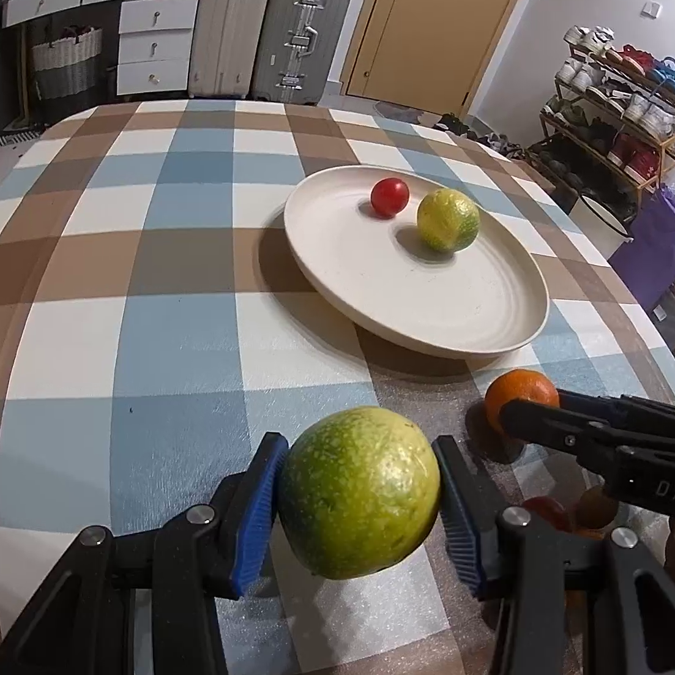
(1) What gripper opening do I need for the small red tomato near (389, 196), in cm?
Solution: ~3.1 cm
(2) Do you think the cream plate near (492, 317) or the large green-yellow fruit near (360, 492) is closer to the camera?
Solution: the large green-yellow fruit
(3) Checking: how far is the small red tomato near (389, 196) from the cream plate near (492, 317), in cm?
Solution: ~12.0 cm
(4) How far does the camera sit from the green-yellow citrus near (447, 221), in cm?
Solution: ~24.6 cm
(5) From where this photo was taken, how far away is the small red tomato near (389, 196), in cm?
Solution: ~27.5 cm
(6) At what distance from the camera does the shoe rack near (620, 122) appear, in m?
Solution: ~1.056 m
